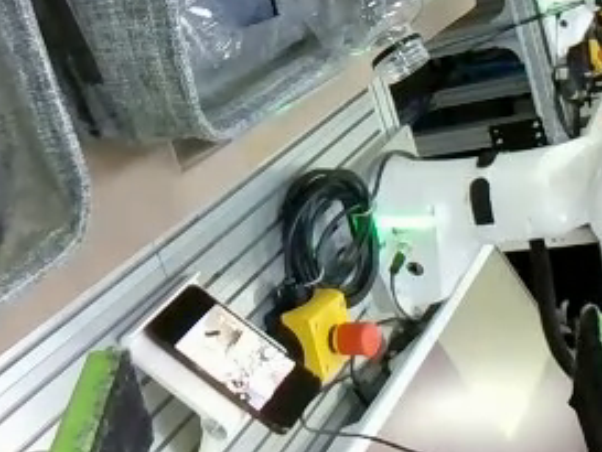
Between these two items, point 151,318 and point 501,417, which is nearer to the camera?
point 151,318

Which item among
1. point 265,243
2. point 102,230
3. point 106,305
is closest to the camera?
point 102,230

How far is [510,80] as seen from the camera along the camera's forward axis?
7.405ft

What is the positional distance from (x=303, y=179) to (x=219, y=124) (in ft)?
1.512

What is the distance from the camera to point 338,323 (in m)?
0.832

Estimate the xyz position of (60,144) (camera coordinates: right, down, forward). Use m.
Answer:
(-0.110, -0.036, 0.354)

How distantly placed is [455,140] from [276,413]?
1.840m

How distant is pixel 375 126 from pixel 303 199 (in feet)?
0.766

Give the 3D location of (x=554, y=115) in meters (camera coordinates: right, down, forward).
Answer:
(0.644, -0.272, 1.945)

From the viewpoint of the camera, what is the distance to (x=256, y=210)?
0.834 metres

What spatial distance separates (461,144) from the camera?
237.3 cm

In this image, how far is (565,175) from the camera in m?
0.896

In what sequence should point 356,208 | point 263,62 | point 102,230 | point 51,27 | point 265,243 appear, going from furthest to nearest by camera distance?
1. point 356,208
2. point 265,243
3. point 263,62
4. point 102,230
5. point 51,27

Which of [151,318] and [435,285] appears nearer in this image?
[151,318]

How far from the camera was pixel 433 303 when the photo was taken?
108.3 cm

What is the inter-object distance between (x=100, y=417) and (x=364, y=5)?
0.553 metres

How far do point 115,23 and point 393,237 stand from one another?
64.0cm

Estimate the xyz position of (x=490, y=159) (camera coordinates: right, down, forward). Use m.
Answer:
(0.231, -0.079, 0.954)

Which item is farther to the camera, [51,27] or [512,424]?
[512,424]

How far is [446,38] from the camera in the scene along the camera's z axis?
2.000 m

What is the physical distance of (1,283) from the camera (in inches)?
12.67

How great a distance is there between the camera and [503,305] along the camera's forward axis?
3.937 feet

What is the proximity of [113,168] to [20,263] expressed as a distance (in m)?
0.147
